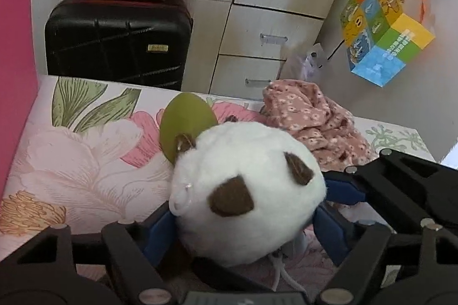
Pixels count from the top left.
Input: Suppose the image is mirrored across its horizontal midline. Is the pink floral cloth at 315,124 then right or left of centre?
Output: right
Input: Sharing only one half of the picture, left or right, which half would mostly show the black suitcase at 116,41?
Output: left
Input: If this picture were projected onto a translucent screen, which side would the flowered bed cover at 82,161 be on for someone watching from behind it: right or left?
Output: right
